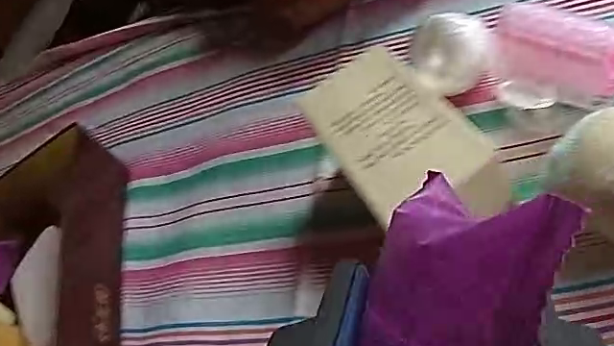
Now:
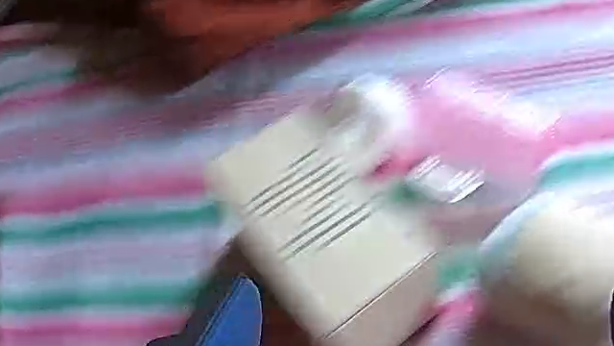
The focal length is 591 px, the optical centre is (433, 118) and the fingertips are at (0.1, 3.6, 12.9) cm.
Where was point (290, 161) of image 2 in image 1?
[367, 90]
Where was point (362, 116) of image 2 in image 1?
[440, 47]
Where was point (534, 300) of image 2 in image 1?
[597, 197]
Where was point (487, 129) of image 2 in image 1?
[561, 48]
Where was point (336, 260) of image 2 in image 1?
[402, 169]
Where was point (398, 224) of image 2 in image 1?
[466, 136]
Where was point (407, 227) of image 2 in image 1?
[470, 134]
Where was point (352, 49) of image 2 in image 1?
out of view
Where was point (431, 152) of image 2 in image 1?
[511, 74]
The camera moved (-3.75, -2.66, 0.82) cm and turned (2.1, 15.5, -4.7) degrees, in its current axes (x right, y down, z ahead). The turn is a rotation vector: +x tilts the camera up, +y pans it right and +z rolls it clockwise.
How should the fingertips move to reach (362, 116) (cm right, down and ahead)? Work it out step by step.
Match in image 1: (440, 47)
Lens distortion: small
Without the rotation = (440, 47) rotated by (-2.1, -15.5, 4.7) degrees = (282, 61)
Shift in x = 282 - 362 = -80 px
Pixels from centre = 282 - 433 = -151 px
Depth = (focal length * move right - pixels from centre * move ahead) / shift = (591 * (-3.75) - (-151) * 0.82) / (-80) = (-2216.25 - (-123.82)) / (-80) = -2092.43 / (-80) = 26.2 cm
Right of the camera = (x - centre x) * depth / focal length = (362 - 433) * 26.2 / 591 = -3.1 cm
Down from the camera = (y - centre y) * depth / focal length = (116 - 118) * 26.2 / 591 = -0.1 cm
From the fingertips = (right, down, depth) - fingertips = (-3.1, -0.1, 26.2) - (0.1, 3.6, 12.9) = (-3.2, -3.7, 13.3) cm
Between the fingers? no
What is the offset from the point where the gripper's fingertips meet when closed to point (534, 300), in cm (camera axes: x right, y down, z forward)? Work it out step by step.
Match in image 1: (597, 197)
Lens distortion: small
Without the rotation = (597, 197) rotated by (-2.1, -15.5, 4.7) degrees = (426, 222)
Shift in x = 426 - 534 = -108 px
Pixels from centre = 426 - 433 = -7 px
Depth = (focal length * move right - pixels from centre * move ahead) / shift = (591 * (-3.75) - (-7) * 0.82) / (-108) = (-2216.25 - (-5.74)) / (-108) = -2210.51 / (-108) = 20.5 cm
Right of the camera ~ 3.7 cm
Down from the camera ~ 6.6 cm
From the fingertips = (right, down, depth) - fingertips = (3.7, 6.6, 20.5) - (0.1, 3.6, 12.9) = (3.6, 3.0, 7.6) cm
Between the fingers? no
